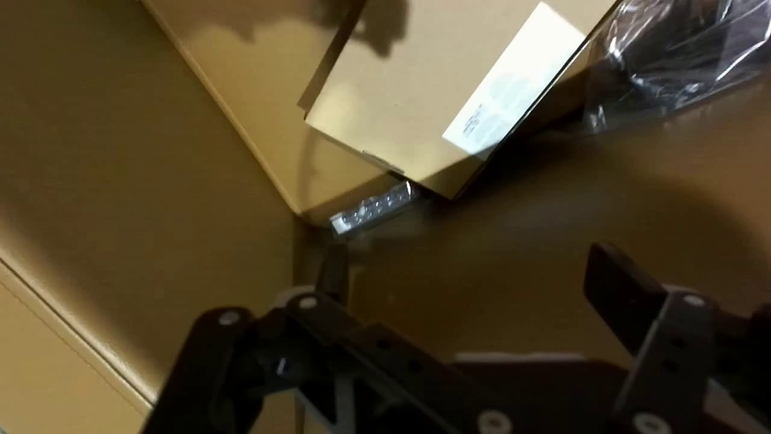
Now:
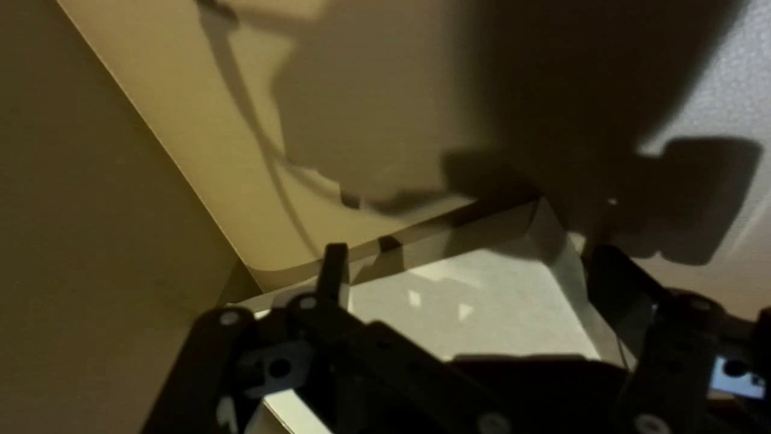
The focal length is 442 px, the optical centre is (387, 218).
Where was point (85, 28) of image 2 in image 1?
out of view
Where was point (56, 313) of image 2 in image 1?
[142, 119]
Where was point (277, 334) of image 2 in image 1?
on the gripper
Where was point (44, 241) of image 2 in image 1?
[124, 78]
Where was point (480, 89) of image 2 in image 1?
out of view
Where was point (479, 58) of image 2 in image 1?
out of view
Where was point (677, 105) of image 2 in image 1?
out of view
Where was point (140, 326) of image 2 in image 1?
[185, 144]
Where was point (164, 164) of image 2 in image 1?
[170, 54]
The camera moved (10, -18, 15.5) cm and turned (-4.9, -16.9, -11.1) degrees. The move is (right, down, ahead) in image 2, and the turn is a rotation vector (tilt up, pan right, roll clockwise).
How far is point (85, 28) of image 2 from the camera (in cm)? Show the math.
In image 1: out of view, so can't triangulate
Depth by eye ≈ 24.7 cm
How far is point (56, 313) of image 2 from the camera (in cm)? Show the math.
In image 1: (142, 119)
Lens distortion: small
With the camera's turn undone = (142, 119) rotated by (4.9, 16.9, 11.1) degrees = (312, 60)
Disparity in x = 312 - 56 = 256 px
Pixels from centre = 312 - 387 = -75 px
Depth = (focal length · move right - pixels from centre · move ahead) / disparity = (442 · 10 - (-75) · 15.5) / 256 = (4420 - (-1162.5)) / 256 = 5582.5 / 256 = 21.8 cm
